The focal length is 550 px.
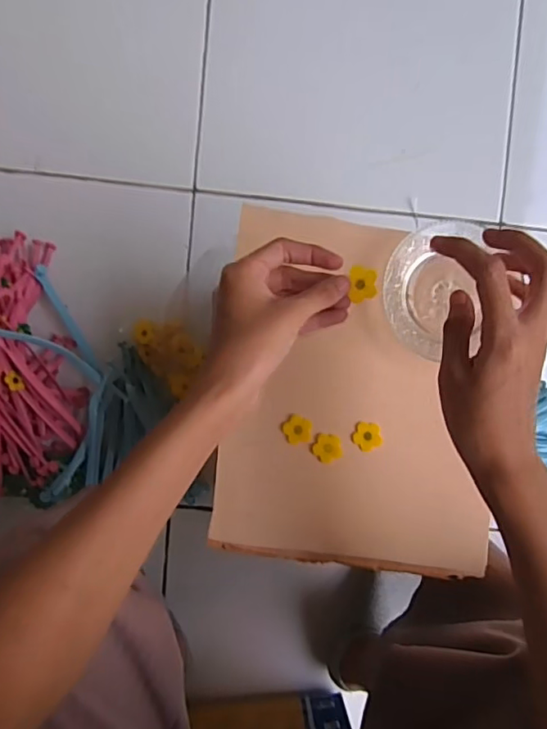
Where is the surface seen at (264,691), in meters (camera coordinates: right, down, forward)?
(-0.012, 0.412, 0.644)

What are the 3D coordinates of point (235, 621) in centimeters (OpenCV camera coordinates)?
(-4.9, 33.3, 67.4)

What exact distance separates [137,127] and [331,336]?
434 millimetres

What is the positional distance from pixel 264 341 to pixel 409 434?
0.187m

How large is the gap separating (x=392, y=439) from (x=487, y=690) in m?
0.196

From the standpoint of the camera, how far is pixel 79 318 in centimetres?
68.3

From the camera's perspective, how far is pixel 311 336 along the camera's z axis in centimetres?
46.3

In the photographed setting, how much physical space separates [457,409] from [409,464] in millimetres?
147

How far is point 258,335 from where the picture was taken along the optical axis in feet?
1.055

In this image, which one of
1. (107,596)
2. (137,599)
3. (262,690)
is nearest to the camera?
(107,596)

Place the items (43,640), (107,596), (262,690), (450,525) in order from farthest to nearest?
(262,690)
(450,525)
(107,596)
(43,640)

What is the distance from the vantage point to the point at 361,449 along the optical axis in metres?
0.450

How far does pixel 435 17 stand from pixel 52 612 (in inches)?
31.19

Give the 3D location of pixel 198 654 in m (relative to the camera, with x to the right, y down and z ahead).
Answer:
(-0.095, 0.367, 0.656)

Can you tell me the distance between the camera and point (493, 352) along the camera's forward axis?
29.4 cm

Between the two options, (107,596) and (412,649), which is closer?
(107,596)

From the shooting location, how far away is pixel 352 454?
0.450 m

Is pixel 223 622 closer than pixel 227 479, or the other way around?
pixel 227 479

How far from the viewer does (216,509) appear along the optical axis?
44.4 centimetres

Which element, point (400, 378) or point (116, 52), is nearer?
point (400, 378)

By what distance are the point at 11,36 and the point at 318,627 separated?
81.3 centimetres

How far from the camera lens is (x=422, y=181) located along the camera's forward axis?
0.726m

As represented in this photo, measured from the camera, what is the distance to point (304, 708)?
1.961 feet
